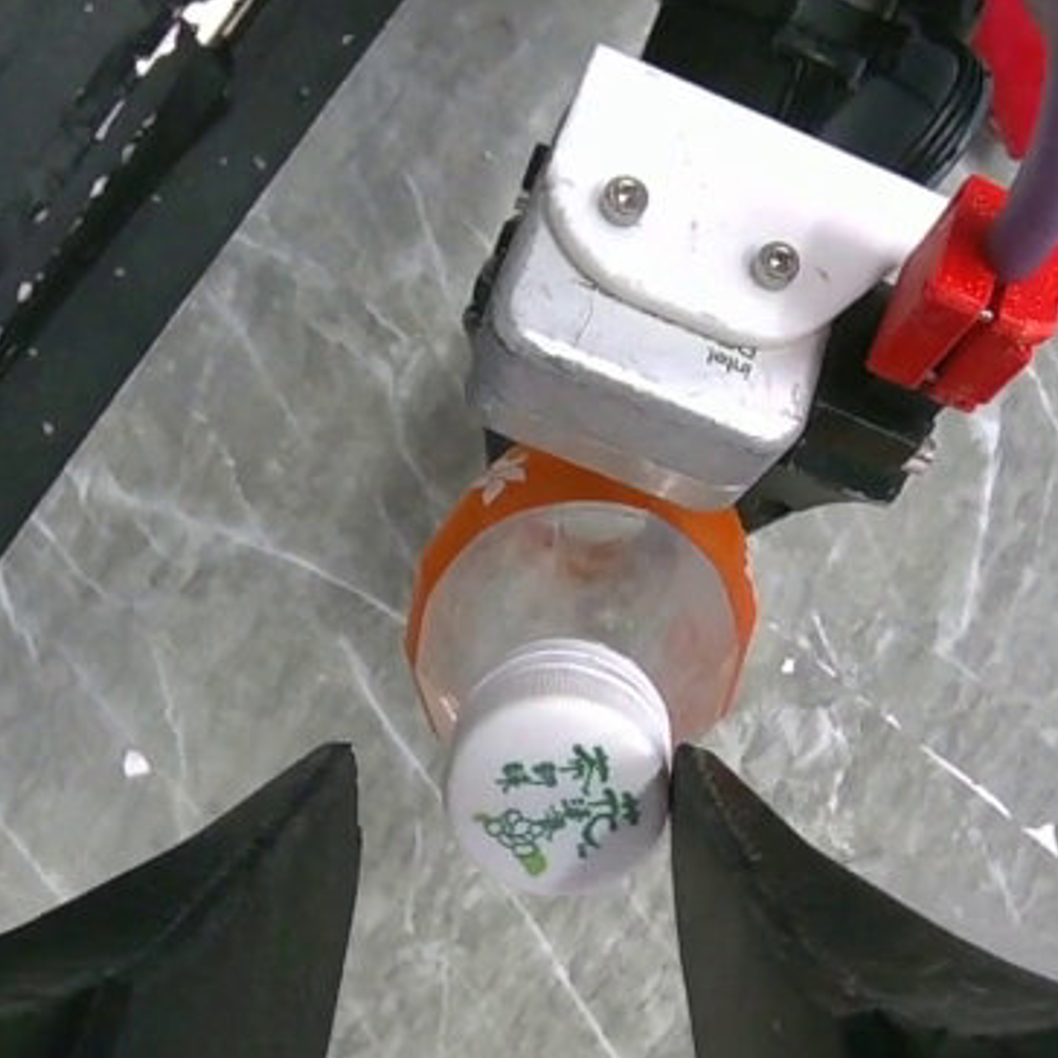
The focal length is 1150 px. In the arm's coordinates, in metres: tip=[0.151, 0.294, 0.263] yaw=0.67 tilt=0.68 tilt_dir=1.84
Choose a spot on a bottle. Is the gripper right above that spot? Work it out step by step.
Bottle: at (582, 608)
Where the gripper would land: (509, 774)
Gap right in the picture ~ 0.017 m
Gap up in the picture ~ 0.016 m
Picture right, in the arm's axes = (cos(yaw), sin(yaw)) = (cos(0.67), sin(0.67)) = (0.784, 0.621)
Picture up, in the arm's axes = (-sin(yaw), cos(yaw)) = (-0.621, 0.784)
Move = gap right * picture right + gap up * picture up = 0.017 * (0.784, 0.621) + 0.016 * (-0.621, 0.784) = (0.003, 0.023) m
Goal = tip + move = (0.151, 0.294) + (0.003, 0.023) = (0.154, 0.317) m
Length of the move = sqrt(0.003**2 + 0.023**2) = 0.023 m
Lined up (within 0.02 m)? 0.023 >= 0.02, so no
